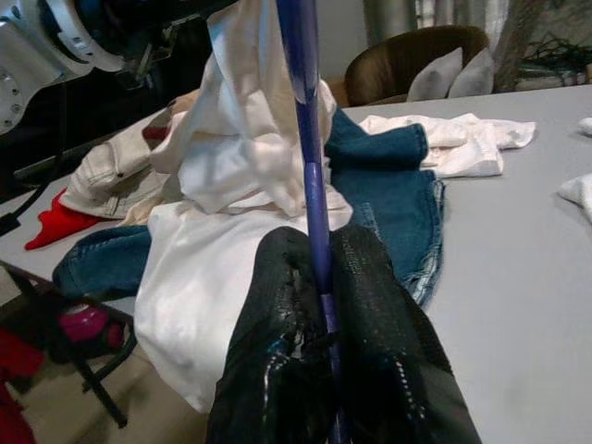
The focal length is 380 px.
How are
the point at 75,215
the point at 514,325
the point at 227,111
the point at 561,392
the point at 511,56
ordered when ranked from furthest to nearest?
the point at 511,56 → the point at 75,215 → the point at 227,111 → the point at 514,325 → the point at 561,392

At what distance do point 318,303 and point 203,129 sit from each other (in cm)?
29.0

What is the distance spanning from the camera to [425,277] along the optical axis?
291 mm

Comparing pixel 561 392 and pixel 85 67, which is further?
pixel 85 67

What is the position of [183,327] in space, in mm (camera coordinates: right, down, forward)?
(-85, 80, 286)

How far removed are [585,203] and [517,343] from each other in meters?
0.18

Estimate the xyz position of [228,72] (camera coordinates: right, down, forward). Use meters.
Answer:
(-0.050, -0.114, 0.281)

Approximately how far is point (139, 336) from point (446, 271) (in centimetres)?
25.6

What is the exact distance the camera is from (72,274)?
350 mm

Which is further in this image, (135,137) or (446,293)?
(135,137)

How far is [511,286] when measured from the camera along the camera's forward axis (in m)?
0.27

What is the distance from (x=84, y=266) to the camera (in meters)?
0.35

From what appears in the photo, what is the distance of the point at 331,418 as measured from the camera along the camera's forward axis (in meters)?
0.07

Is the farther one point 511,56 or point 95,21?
point 511,56

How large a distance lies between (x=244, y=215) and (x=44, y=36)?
0.18m

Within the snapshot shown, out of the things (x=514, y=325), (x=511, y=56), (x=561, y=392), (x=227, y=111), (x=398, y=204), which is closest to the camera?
(x=561, y=392)

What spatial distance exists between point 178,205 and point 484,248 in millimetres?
274

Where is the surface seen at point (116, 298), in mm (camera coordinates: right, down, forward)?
(-175, 73, 364)

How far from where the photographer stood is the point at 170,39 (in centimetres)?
27.0

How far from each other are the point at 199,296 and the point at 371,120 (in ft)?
1.37

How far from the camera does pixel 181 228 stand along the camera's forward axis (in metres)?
0.32

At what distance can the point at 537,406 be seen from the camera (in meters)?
0.20

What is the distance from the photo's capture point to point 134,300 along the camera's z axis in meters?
0.36
